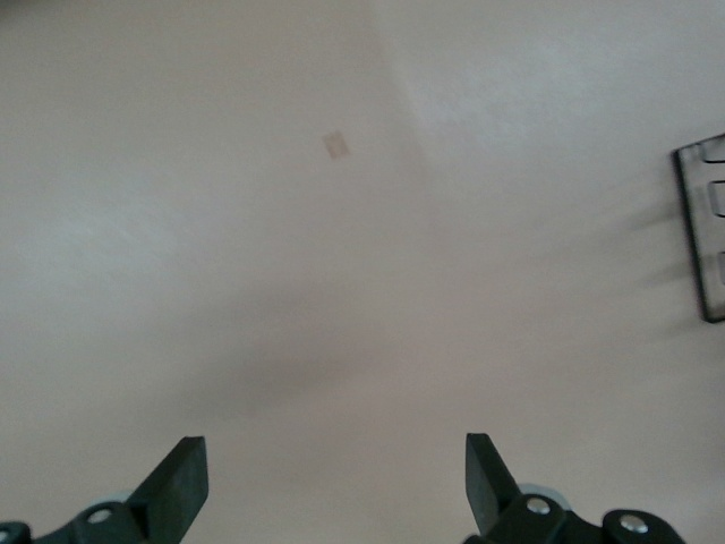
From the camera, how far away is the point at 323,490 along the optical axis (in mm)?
616

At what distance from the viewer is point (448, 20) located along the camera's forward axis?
0.500m

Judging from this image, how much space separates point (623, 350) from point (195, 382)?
1.862ft

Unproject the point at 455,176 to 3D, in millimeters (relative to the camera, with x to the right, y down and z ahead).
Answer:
(109, -122, 532)

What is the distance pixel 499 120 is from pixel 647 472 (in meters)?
0.511

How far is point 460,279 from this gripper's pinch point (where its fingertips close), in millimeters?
416

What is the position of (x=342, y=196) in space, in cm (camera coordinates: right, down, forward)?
(-2.9, -9.9, 54.1)

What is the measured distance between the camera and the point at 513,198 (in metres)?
0.534

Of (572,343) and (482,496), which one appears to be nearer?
(482,496)

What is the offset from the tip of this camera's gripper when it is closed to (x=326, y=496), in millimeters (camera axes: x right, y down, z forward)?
(-45, 249, 454)

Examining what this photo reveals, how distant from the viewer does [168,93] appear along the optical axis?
0.524 m

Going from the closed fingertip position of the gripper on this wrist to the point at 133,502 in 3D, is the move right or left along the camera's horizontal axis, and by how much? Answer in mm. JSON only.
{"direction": "left", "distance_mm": 51}

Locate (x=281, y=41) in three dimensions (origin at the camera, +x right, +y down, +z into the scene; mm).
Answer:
(-99, -275, 509)

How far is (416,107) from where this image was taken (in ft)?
1.700

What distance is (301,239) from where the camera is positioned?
0.552 meters

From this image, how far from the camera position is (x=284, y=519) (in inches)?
24.69

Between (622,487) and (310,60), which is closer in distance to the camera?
(310,60)

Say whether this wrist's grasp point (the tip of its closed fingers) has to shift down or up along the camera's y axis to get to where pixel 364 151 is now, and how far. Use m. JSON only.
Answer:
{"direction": "up", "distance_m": 0.214}

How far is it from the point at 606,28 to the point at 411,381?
1.574ft

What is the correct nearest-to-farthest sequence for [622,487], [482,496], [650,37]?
1. [482,496]
2. [650,37]
3. [622,487]

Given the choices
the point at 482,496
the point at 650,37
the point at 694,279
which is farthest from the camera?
the point at 694,279

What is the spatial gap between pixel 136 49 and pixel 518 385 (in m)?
0.632

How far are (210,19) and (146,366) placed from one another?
0.445 meters

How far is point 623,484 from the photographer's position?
23.60 inches

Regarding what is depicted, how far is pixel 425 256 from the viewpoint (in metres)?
0.551

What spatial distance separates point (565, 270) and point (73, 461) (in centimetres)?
72.6

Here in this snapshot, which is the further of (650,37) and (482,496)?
(650,37)
